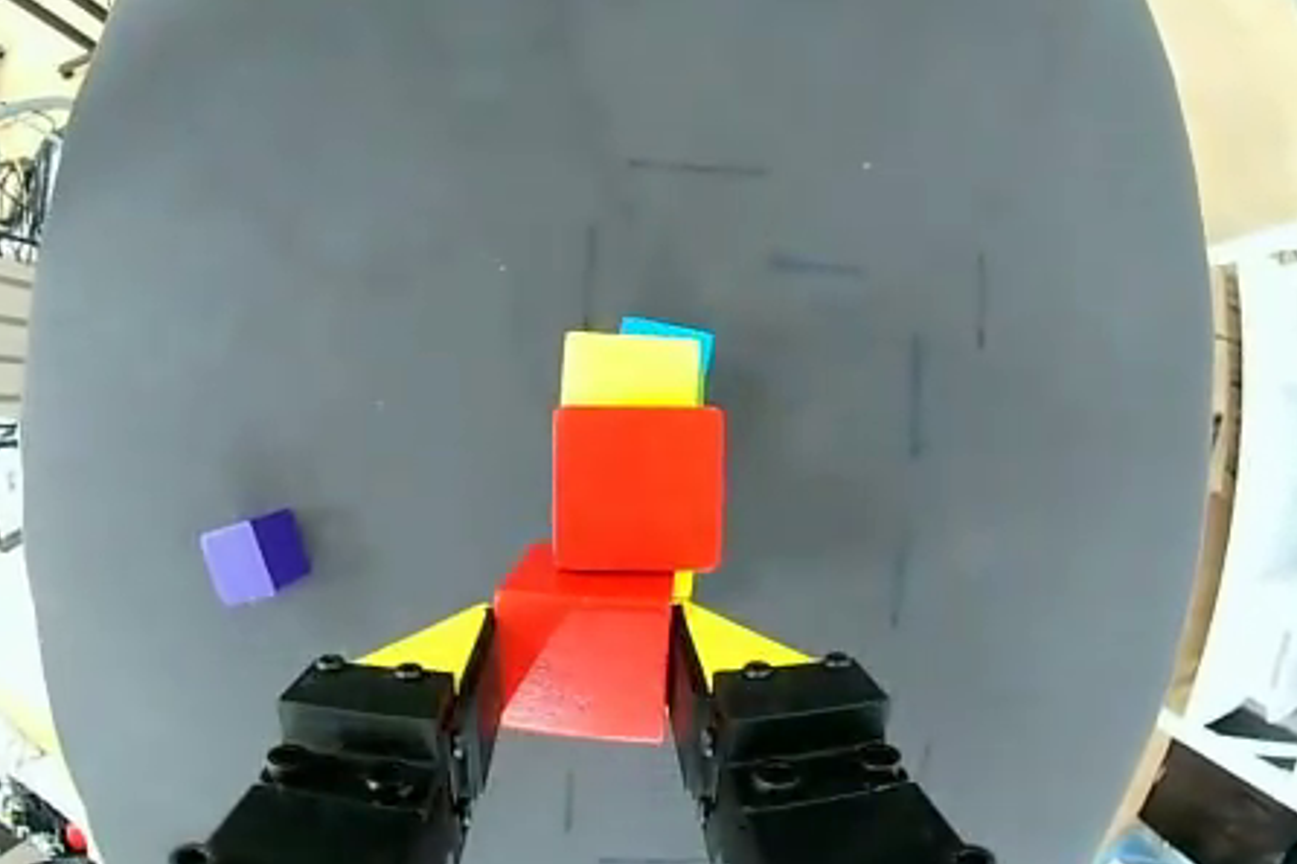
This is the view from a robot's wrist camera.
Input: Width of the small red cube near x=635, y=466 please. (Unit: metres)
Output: 0.028 metres
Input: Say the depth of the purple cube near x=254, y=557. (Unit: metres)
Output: 0.197 metres
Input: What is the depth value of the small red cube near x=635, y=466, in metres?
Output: 0.102 metres
